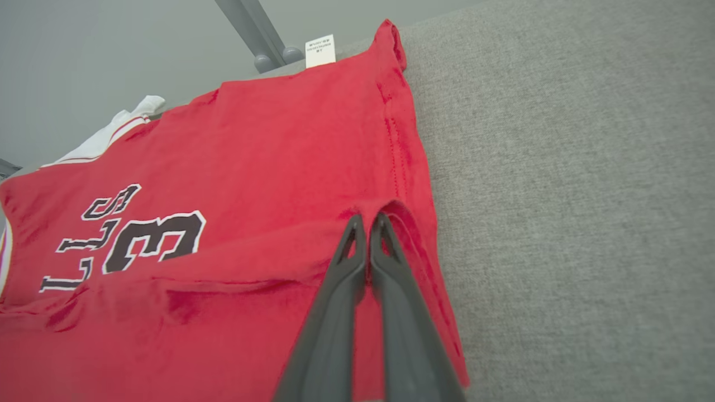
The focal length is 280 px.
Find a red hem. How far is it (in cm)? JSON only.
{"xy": [413, 224], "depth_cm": 11.9}
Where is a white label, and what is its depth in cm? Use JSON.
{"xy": [320, 50], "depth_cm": 24.1}
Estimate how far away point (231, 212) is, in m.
0.174
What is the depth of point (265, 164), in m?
0.187
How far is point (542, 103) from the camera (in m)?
0.149
